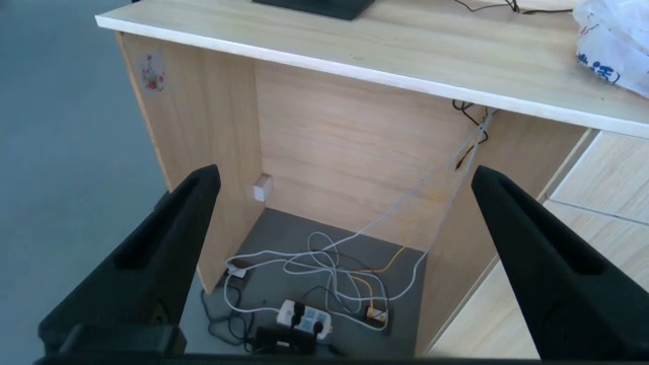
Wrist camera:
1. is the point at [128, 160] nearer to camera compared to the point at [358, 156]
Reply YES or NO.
NO
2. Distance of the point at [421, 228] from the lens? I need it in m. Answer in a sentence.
I'd say 1.27 metres.
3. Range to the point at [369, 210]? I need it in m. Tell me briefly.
Roughly 1.29 metres from the viewpoint.
